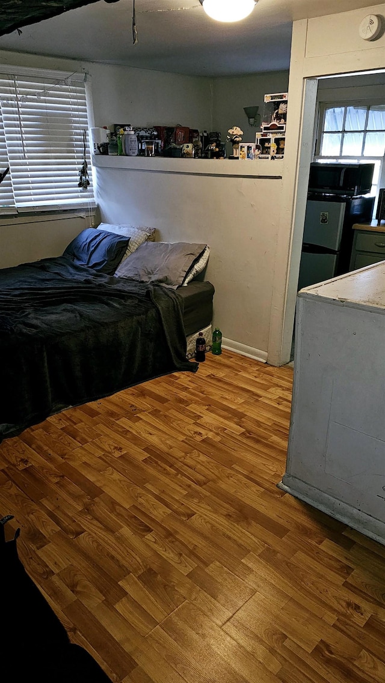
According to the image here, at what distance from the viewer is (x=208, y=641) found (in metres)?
1.47

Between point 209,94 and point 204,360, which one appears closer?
point 204,360

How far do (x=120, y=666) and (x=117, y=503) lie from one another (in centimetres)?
74

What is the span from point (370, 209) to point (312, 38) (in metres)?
2.05

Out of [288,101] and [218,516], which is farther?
[288,101]

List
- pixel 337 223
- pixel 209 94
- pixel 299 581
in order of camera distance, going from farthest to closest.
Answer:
pixel 209 94 → pixel 337 223 → pixel 299 581

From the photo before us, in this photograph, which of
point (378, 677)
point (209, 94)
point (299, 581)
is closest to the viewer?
point (378, 677)

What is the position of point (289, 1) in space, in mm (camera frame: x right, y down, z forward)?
(501, -1766, 2342)

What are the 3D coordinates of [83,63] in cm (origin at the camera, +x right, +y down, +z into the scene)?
(-96, -247, 401)

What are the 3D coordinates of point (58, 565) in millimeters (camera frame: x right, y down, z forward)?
(-520, 871, 1753)

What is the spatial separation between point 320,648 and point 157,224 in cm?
337

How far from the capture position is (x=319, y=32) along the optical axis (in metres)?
2.65

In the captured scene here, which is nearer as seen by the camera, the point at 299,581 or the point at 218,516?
the point at 299,581

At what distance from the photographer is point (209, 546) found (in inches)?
72.7

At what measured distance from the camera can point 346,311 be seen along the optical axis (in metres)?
1.73

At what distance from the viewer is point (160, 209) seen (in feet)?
13.0

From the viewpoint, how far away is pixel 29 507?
204 centimetres

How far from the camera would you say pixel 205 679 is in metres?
1.37

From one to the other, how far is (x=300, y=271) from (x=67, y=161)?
97.9 inches

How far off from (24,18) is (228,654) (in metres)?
1.78

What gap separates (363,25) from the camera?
2.40m

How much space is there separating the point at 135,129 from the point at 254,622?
13.5 ft

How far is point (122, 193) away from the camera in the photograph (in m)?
4.23
